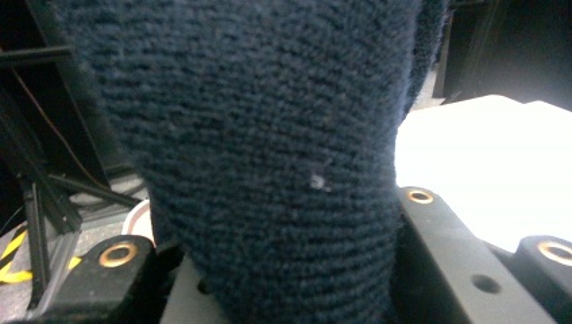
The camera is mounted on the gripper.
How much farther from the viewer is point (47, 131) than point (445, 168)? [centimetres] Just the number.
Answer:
56.3
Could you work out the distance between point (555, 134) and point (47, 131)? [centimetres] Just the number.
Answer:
147.7
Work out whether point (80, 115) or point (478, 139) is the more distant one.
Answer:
point (80, 115)
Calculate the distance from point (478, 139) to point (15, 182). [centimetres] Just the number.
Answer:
141.4
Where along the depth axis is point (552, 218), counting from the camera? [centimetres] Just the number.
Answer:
39.3
